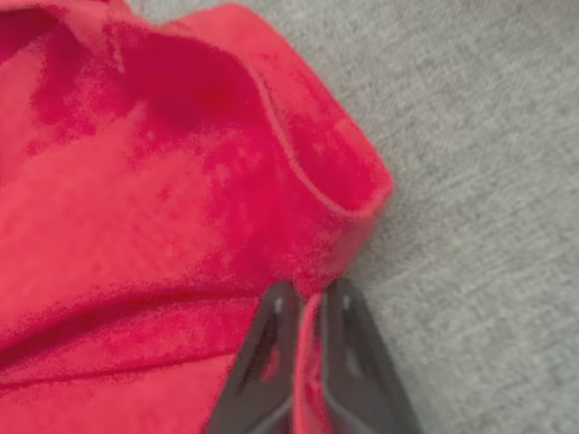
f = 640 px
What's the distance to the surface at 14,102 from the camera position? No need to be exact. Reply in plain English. The distance between the lens and the surface at 14,102 is 11 centimetres.
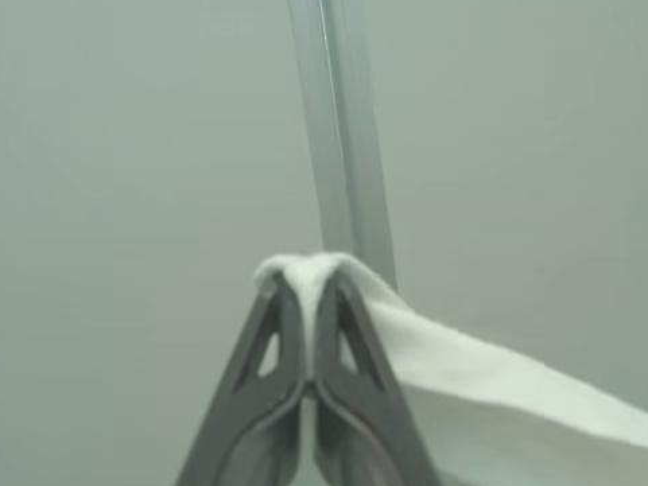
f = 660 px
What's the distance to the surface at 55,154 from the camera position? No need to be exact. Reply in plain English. The distance between the lens and the surface at 55,154 is 58 centimetres.
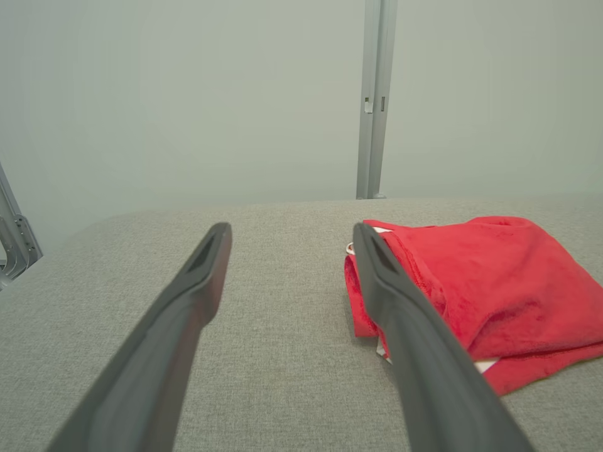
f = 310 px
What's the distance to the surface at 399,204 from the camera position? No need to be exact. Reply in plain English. The distance between the lens and the surface at 399,204 is 51 centimetres.
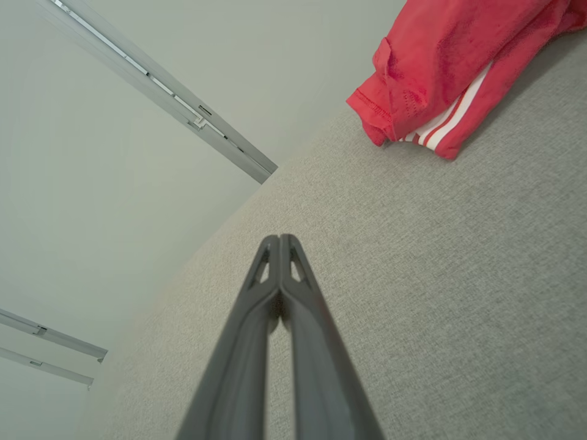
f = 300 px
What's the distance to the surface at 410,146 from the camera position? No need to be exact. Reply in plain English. The distance between the lens and the surface at 410,146 is 27 centimetres.
